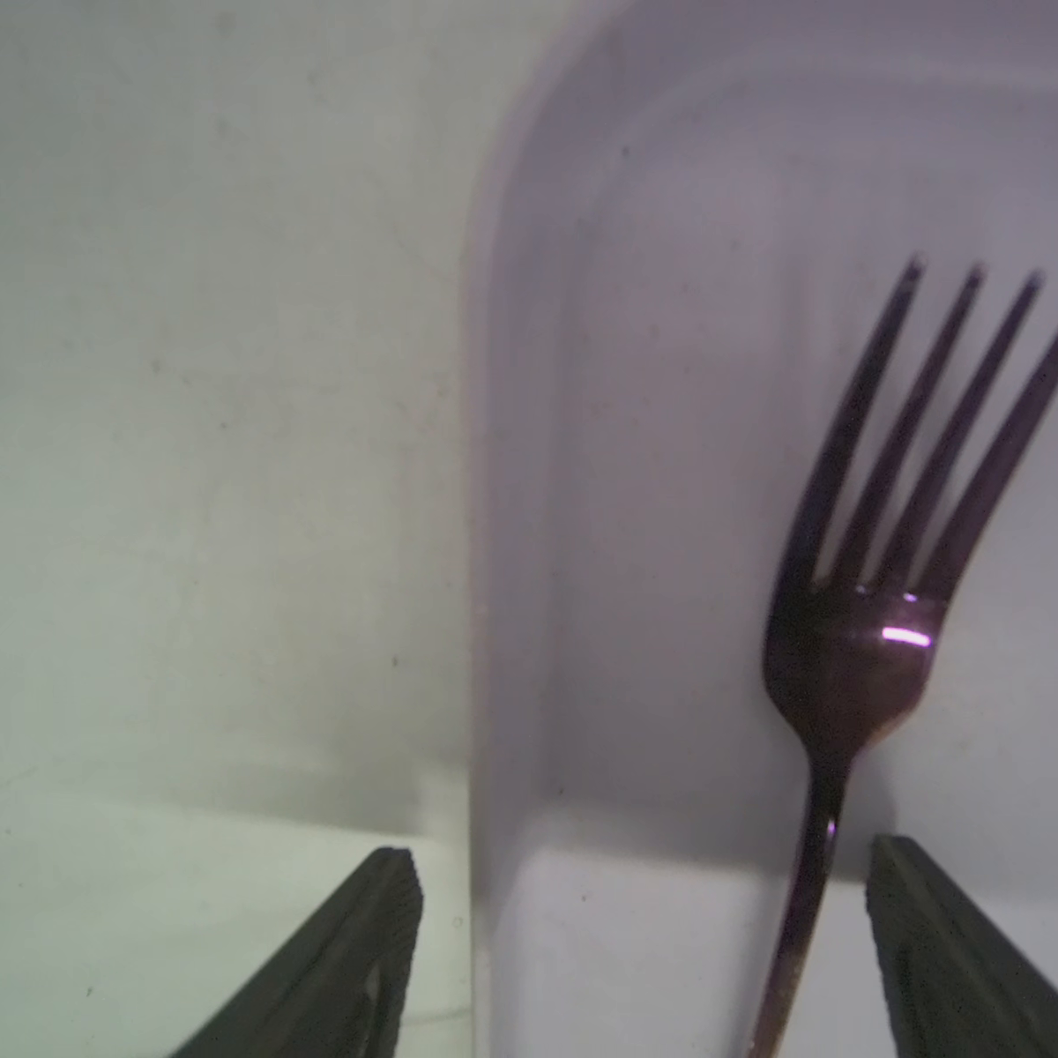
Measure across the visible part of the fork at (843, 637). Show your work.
True size: about 2.3 cm
Edge pixels: (769, 605), (930, 674)
Size in pixels = sqrt((930 - 769)^2 + (674 - 605)^2) = 175 px
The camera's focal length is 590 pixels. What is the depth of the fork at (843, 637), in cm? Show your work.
Distance = focal length * true size / size in pixels = 590 * 2.3 / 175 = 7.8 cm
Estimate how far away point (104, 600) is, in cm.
8.8
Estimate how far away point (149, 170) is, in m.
0.068
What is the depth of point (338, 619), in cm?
8.8
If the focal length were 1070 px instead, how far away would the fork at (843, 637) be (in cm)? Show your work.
Distance = focal length * true size / size in pixels = 1070 * 2.3 / 175 = 14.1 cm
